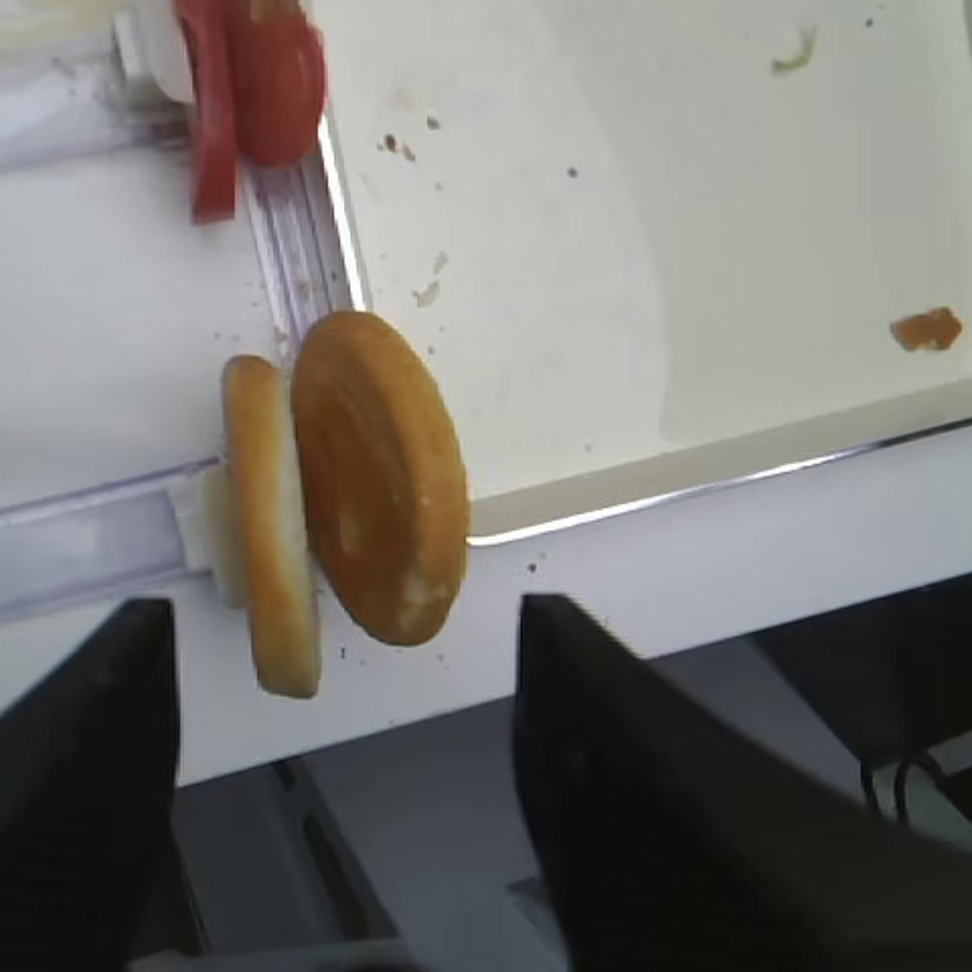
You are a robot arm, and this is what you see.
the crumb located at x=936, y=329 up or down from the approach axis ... down
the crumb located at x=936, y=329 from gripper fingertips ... 12.9 inches
